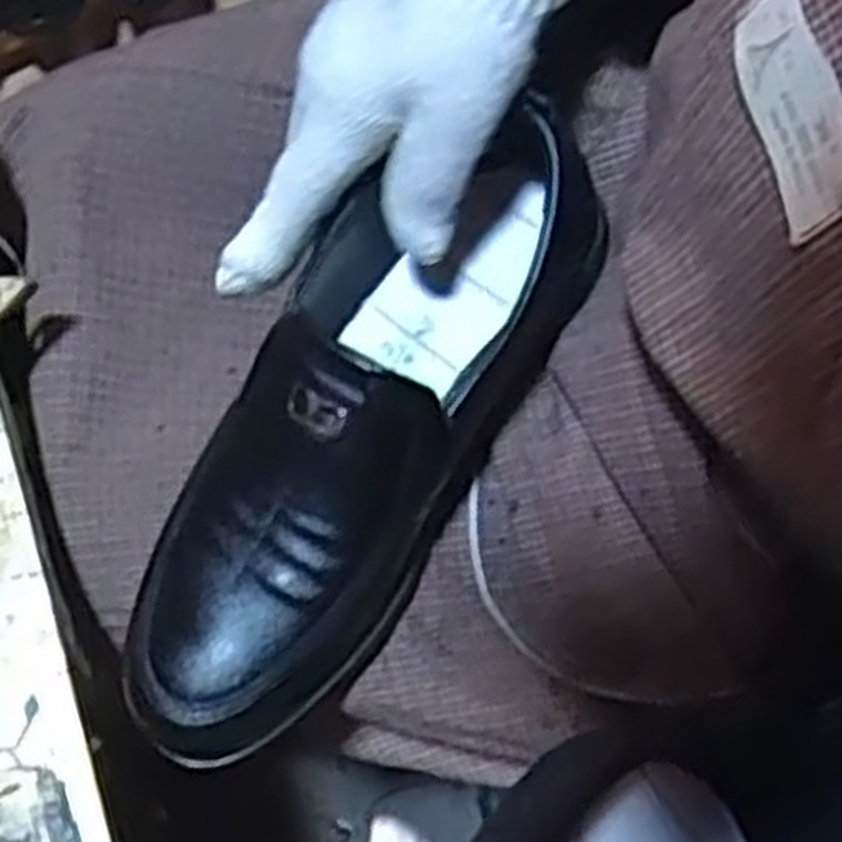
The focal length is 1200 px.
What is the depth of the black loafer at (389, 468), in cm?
43.8
